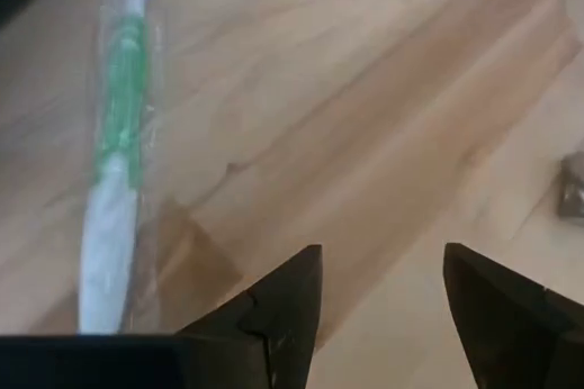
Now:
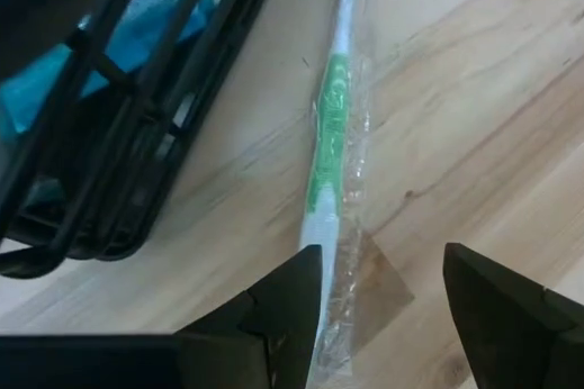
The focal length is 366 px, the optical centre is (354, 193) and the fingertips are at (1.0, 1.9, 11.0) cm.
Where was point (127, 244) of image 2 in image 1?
out of view
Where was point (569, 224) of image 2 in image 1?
[415, 191]
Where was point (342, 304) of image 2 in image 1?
[151, 286]
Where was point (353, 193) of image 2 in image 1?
[163, 167]
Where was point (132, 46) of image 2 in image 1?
out of view
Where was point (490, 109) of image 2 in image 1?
[320, 78]
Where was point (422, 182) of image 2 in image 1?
[247, 153]
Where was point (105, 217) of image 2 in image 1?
out of view
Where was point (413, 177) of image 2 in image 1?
[235, 148]
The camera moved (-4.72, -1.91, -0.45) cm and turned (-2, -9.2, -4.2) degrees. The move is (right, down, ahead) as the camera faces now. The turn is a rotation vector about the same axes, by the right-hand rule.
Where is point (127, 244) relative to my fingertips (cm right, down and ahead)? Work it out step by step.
In image 1: out of view, so can't triangulate
Estimated depth ≈ 11.6 cm
Right of the camera = (x − centre x) × depth ÷ focal length = (127 − 354) × 11.6 ÷ 366 = -7.2 cm
Down from the camera = (y − centre y) × depth ÷ focal length = (244 − 193) × 11.6 ÷ 366 = 1.6 cm
From the fingertips = (right, down, depth) − fingertips = (-7.2, 1.6, 11.6) − (1.0, 1.9, 11.0) = (-8.2, -0.3, 0.6) cm
Is that point where the fingertips would close? no
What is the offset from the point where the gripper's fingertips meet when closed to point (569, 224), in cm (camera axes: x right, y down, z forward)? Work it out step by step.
In image 1: (415, 191)
Lens distortion: small
Without the rotation = (415, 191) rotated by (2, 9.2, 4.2) degrees = (478, 185)
Disparity in x = 478 − 569 = -91 px
Pixels from centre = 478 − 354 = 124 px
Depth = (focal length × move right − pixels from centre × move ahead) ÷ disparity = (366 × (-4.72) − 124 × (-0.45)) ÷ (-91) = (-1727.52 − (-55.8)) ÷ (-91) = -1671.72 ÷ (-91) = 18.4 cm
Right of the camera ≈ 11.0 cm
Down from the camera ≈ 1.6 cm
From the fingertips = (right, down, depth) − fingertips = (11.0, 1.6, 18.4) − (1.0, 1.9, 11.0) = (10.0, -0.3, 7.4) cm
Is that point where the fingertips would close? no
